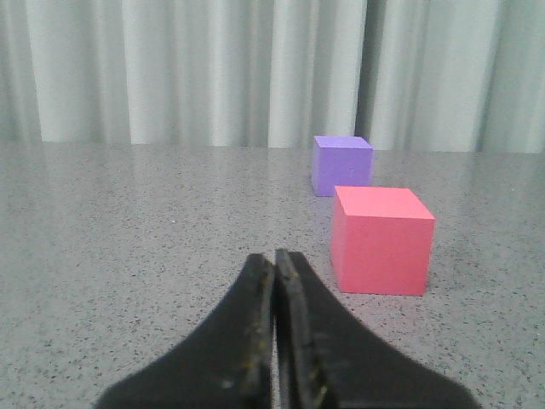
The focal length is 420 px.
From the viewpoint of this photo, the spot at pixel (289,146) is 718 mm away.
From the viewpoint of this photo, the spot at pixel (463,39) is 673 mm away.
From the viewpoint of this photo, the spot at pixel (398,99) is 704 mm away.
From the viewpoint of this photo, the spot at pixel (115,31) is 663 mm away.
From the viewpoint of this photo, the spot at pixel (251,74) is 700 mm away.
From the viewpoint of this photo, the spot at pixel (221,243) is 369 mm away.
